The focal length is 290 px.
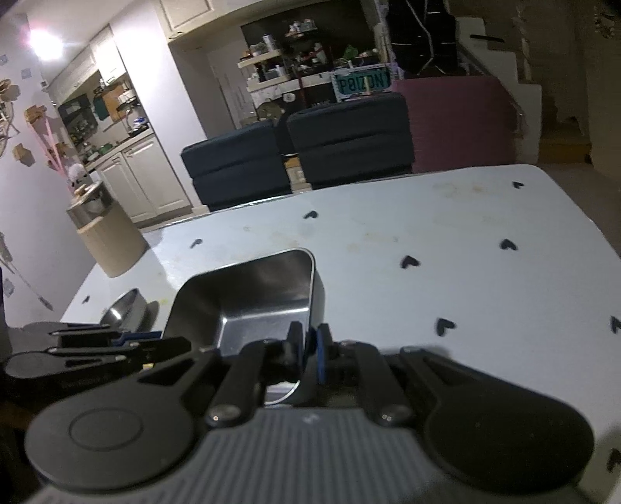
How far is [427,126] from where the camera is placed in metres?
1.559

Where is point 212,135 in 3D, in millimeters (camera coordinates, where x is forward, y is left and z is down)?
(1967, 799, -996)

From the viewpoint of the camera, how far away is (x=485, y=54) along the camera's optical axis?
1.294 m

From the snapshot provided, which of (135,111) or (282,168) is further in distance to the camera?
(135,111)

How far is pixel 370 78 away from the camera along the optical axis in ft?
5.259

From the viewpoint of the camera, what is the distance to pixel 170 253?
23.55 inches

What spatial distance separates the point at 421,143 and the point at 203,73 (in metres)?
1.762

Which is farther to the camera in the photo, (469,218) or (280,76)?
(280,76)

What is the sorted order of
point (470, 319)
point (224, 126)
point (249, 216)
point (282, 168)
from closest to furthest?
point (470, 319), point (249, 216), point (282, 168), point (224, 126)

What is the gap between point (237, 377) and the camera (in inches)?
2.93

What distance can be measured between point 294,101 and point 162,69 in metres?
1.032

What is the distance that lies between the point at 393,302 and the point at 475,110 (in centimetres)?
181.5

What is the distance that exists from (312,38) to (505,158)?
1.676 meters

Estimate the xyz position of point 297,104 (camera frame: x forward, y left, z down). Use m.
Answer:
(1.833, 0.128, -1.146)

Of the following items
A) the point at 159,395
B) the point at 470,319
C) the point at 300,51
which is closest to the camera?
the point at 159,395

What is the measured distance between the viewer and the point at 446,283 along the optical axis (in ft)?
1.145

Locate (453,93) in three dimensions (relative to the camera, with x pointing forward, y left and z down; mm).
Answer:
(1417, -868, -1072)

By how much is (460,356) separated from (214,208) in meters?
1.021

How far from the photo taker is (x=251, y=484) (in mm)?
41

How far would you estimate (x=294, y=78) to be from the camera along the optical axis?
5.624 ft

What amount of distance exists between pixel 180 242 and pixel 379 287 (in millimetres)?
477

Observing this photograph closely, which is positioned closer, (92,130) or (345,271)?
(345,271)

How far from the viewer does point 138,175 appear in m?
2.142
